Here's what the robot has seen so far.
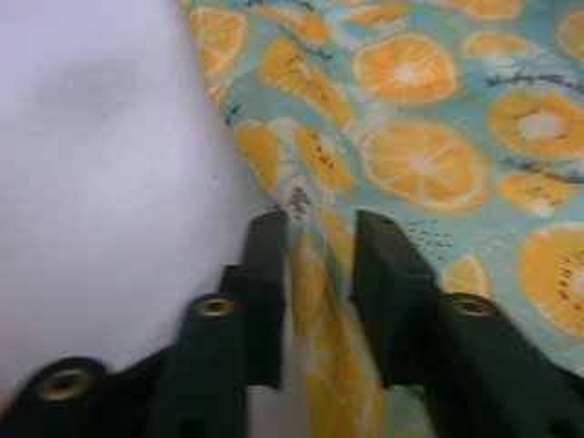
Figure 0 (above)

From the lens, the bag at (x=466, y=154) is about 6.4 inches away.
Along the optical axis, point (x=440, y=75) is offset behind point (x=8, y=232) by 1.5 inches.
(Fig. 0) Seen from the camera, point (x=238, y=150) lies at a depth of 6.5 inches.
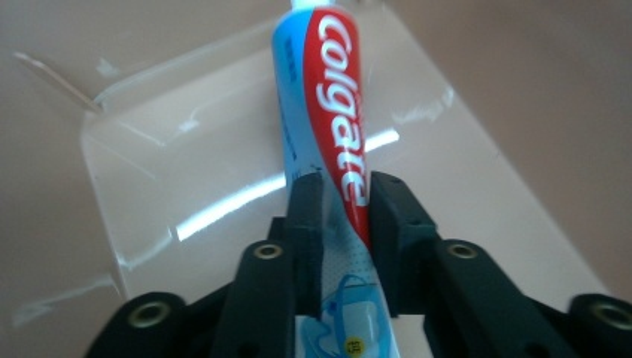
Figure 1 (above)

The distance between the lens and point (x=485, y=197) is 5.8 inches.
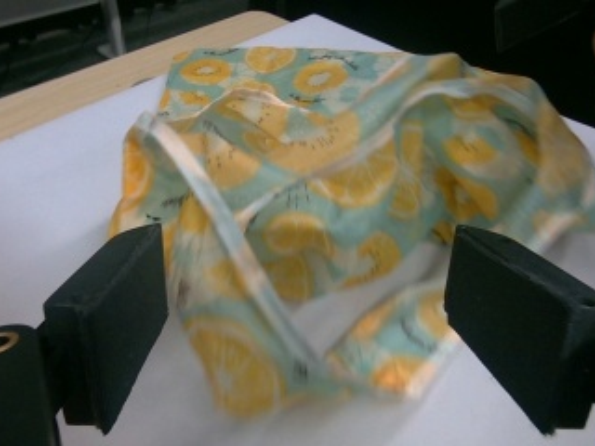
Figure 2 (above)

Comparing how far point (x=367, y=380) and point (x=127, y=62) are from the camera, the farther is point (x=127, y=62).
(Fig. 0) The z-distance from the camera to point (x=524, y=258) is 5.5 inches.
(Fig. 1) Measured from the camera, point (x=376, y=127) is 6.2 inches away.
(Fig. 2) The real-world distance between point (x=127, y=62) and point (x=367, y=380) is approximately 15.2 inches.
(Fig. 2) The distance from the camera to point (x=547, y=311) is 2.7 inches.
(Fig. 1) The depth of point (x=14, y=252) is 5.3 inches.
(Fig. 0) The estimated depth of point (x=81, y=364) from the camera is 2.4 inches.
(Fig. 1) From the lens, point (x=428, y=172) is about 5.9 inches away.
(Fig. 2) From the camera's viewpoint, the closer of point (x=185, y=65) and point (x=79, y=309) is point (x=79, y=309).
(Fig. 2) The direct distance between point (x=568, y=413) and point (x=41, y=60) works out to 75.3 inches.
